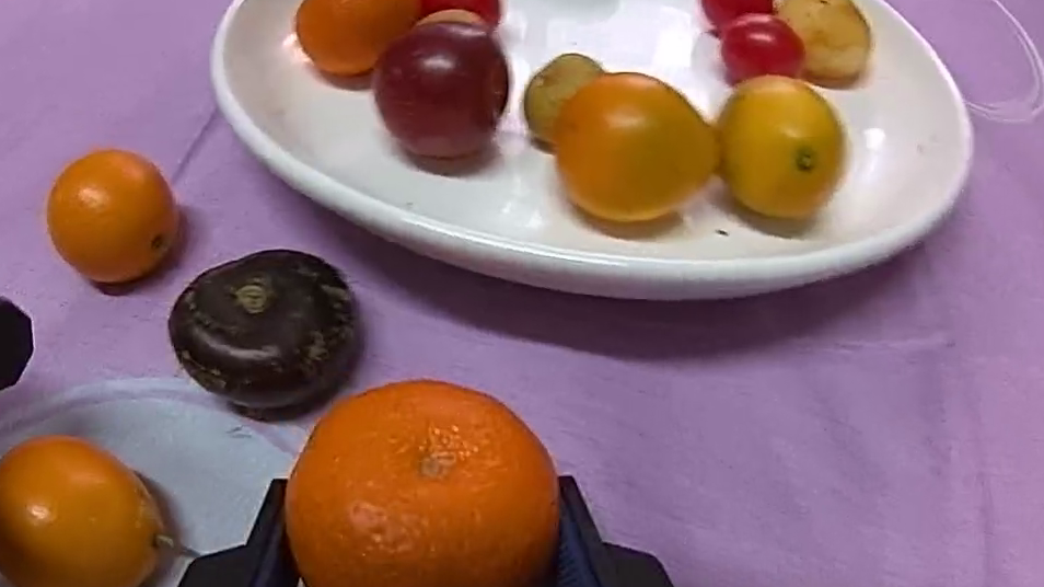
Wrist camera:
(1) Quick check: is the dark chestnut-like fruit at (263, 330) more than 16 mm wide? Yes or no?
Solution: yes
(2) In the camera image, is the dark chestnut-like fruit at (263, 330) up or down from the red tomato at (762, 43)?
Solution: down
(3) Look at the dark chestnut-like fruit at (263, 330): is the red tomato at (762, 43) to its left or its right in the photo?
Solution: right
(4) In image coordinates, is the red tomato at (762, 43) located right or left of the white oval plate at (500, 216)?
Solution: right
(5) On screen, relative to the dark chestnut-like fruit at (263, 330), is the white oval plate at (500, 216) up or down?
Solution: up
